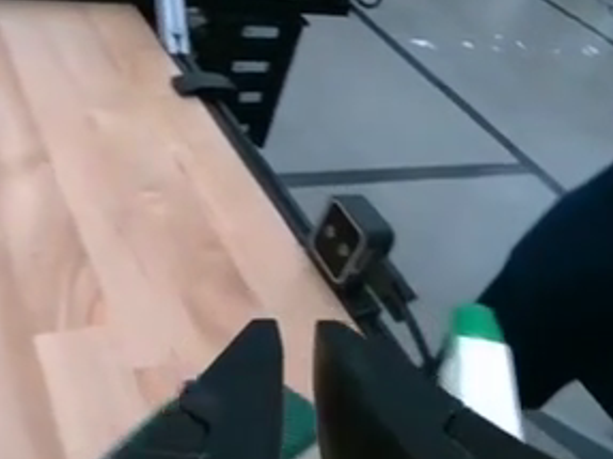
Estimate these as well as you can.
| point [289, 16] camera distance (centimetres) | 83.2 |
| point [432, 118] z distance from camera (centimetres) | 276.0 |
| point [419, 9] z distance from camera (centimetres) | 374.6 |
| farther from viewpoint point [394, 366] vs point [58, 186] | point [58, 186] |
